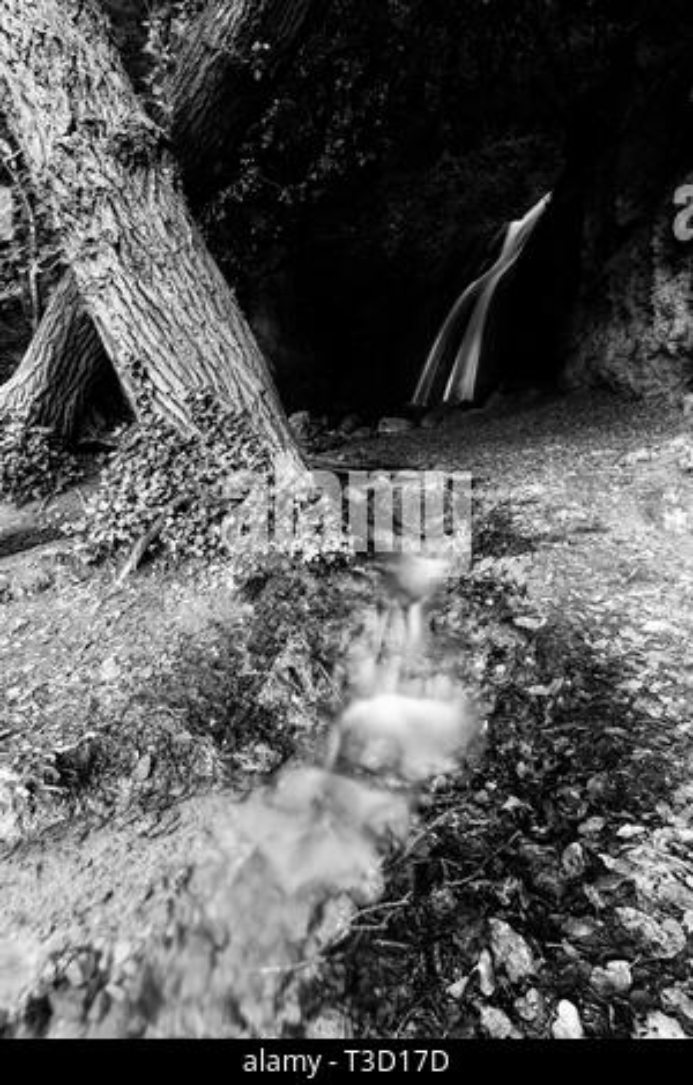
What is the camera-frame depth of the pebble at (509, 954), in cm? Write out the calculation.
Edge pixels: (493, 918), (523, 979)
Physical size across the view ~ 19.6 cm
Apparent size = sqrt((523 - 493)**2 + (979 - 918)**2) = 68 px
Focal length ~ 660 px
Depth = focal length * physical size / apparent size = 660 * 19.6 / 68 = 190.2 cm
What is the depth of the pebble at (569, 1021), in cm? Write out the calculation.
Edge pixels: (566, 999), (566, 1039)
Physical size across the view ~ 10.2 cm
Apparent size = 1039 - 999 = 40 px
Depth = focal length * physical size / apparent size = 660 * 10.2 / 40 = 168.3 cm
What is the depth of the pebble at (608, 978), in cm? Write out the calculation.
Edge pixels: (589, 977), (632, 977)
Physical size across the view ~ 11.8 cm
Apparent size = 632 - 589 = 43 px
Depth = focal length * physical size / apparent size = 660 * 11.8 / 43 = 181.1 cm
